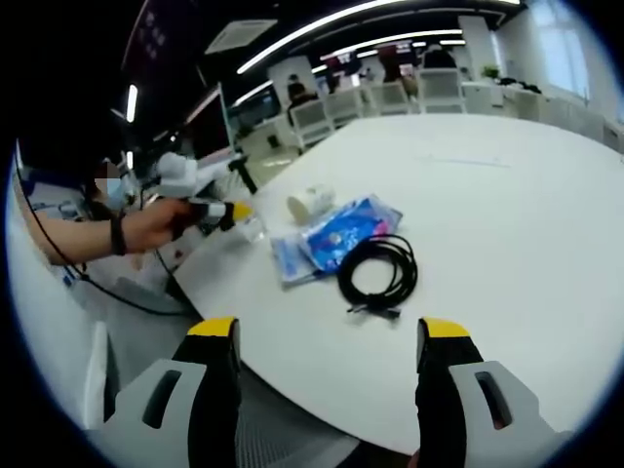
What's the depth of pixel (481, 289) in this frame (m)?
0.189 metres

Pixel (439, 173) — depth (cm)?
40.5 centimetres

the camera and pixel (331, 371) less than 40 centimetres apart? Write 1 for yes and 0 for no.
1

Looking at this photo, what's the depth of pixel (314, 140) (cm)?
241.5 centimetres

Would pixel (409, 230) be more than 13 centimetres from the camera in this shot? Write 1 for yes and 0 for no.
1

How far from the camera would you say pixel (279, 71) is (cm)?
327.8 centimetres

